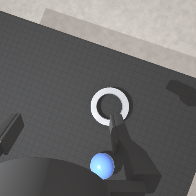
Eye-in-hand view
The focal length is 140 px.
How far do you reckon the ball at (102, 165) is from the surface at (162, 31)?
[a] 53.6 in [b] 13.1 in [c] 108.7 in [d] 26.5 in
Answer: a
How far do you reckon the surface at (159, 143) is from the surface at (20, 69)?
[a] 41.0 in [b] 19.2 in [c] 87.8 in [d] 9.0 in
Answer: b
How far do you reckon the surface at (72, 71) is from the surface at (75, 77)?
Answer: 0.8 in
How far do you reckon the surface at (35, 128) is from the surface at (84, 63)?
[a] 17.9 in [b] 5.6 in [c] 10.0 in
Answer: c
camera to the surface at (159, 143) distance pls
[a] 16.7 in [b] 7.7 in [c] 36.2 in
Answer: a
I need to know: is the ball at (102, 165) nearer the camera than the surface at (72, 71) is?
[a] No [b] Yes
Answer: b
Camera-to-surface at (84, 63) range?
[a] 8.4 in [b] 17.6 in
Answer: b
